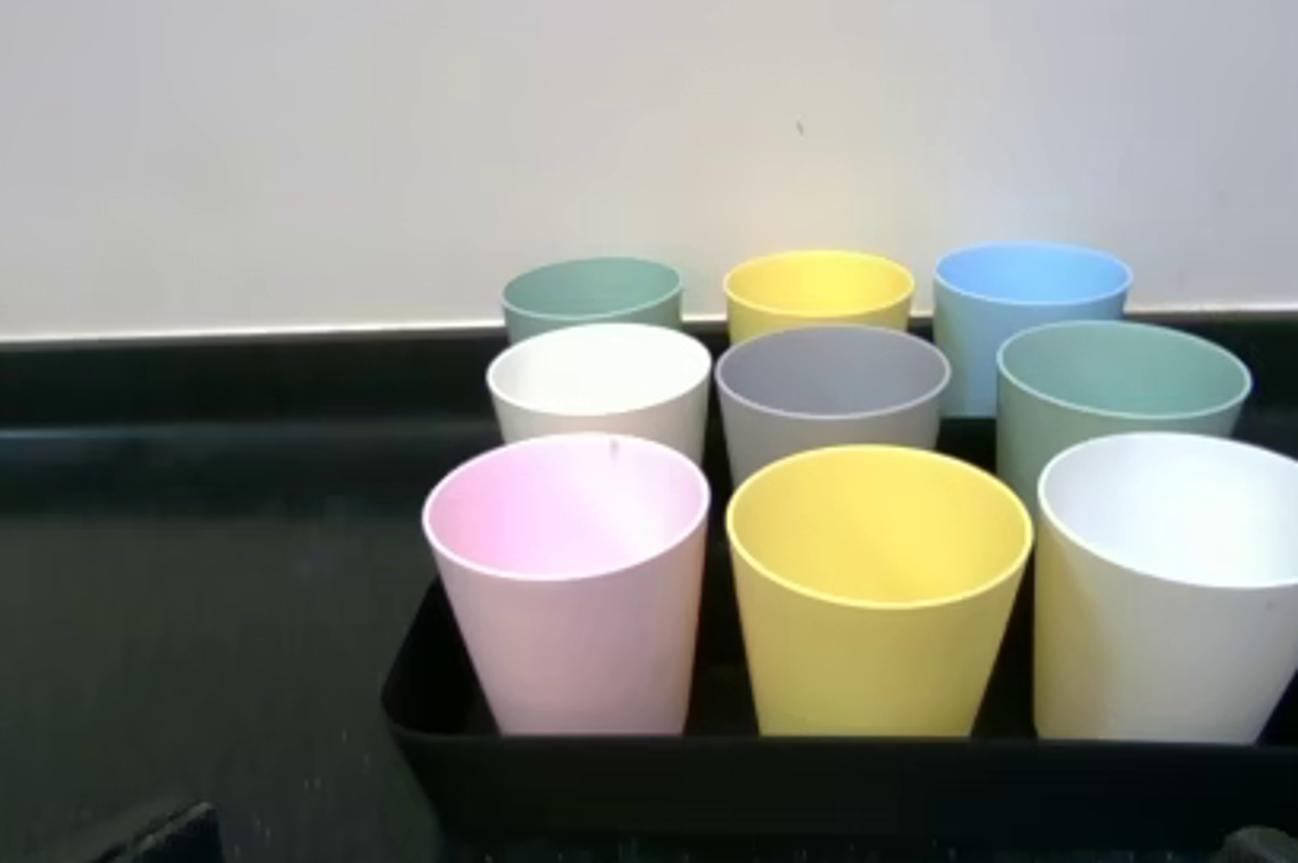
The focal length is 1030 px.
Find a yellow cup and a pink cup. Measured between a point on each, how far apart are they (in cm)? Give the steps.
Yellow cup: pixel (883, 537), depth ~ 29.8 cm
Pink cup: pixel (566, 515), depth ~ 30.7 cm
Offset across the image ~ 9.3 cm
Depth offset = 30.7 - 29.8 = 0.9 cm
Total distance = sqrt(offset across the image**2 + depth offset**2) = sqrt(9.3**2 + 0.9**2) = 9.3 cm
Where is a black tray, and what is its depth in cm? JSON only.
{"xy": [715, 782], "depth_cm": 27.2}
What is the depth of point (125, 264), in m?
0.507
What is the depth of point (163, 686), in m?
0.365
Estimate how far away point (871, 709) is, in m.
0.256
